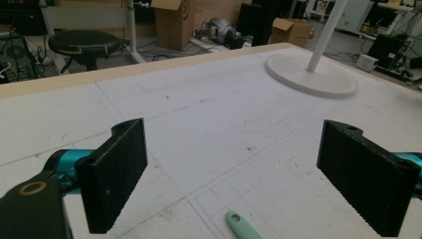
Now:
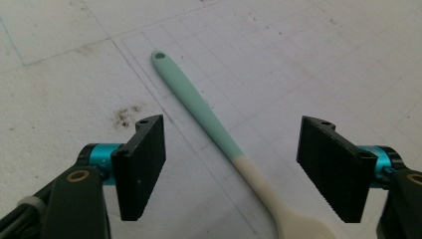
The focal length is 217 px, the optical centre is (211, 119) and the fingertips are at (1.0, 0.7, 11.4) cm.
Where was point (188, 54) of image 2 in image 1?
[255, 210]
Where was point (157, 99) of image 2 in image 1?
out of view
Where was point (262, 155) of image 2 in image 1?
out of view
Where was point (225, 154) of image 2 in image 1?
out of view
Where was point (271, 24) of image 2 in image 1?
[310, 169]
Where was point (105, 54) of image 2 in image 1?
[185, 216]
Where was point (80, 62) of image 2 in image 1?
[164, 228]
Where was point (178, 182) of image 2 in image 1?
out of view
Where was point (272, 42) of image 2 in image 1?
[319, 189]
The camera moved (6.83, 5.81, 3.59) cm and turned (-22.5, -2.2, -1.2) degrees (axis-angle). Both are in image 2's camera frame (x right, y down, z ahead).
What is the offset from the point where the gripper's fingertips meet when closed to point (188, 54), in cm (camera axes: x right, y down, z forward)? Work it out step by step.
Match in image 1: (255, 210)
Lens distortion: small
Corrected for the turn = (255, 210) rotated by (22.5, 2.2, 1.2) degrees = (259, 121)
Parallax in x = 259 − 188 = 71 px
Pixels from centre = 259 − 211 = 48 px
Depth = (focal length × move right − pixels from centre × move ahead) ÷ parallax = (217 × 6.83 − 48 × 3.59) ÷ 71 = (1482.11 − 172.32) ÷ 71 = 1309.79 ÷ 71 = 18.4 cm
Right of the camera = (x − centre x) × depth ÷ focal length = (188 − 211) × 18.4 ÷ 217 = -2.0 cm
Down from the camera = (y − centre y) × depth ÷ focal length = (54 − 119) × 18.4 ÷ 217 = -5.5 cm
From the fingertips = (right, down, depth) − fingertips = (-2.0, -5.5, 18.4) − (1.0, 0.7, 11.4) = (-3.0, -6.2, 7.0) cm
Would the fingertips close on that exact spot? no
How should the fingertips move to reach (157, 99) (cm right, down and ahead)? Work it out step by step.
Match in image 1: out of view, so can't triangulate
Depth by eye ≈ 15.7 cm
Right of the camera = (x − centre x) × depth ÷ focal length = (157 − 211) × 15.7 ÷ 217 = -3.9 cm
Down from the camera = (y − centre y) × depth ÷ focal length = (99 − 119) × 15.7 ÷ 217 = -1.4 cm
From the fingertips = (right, down, depth) − fingertips = (-3.9, -1.4, 15.7) − (1.0, 0.7, 11.4) = (-4.9, -2.1, 4.3) cm
Would the fingertips close on that exact spot? no
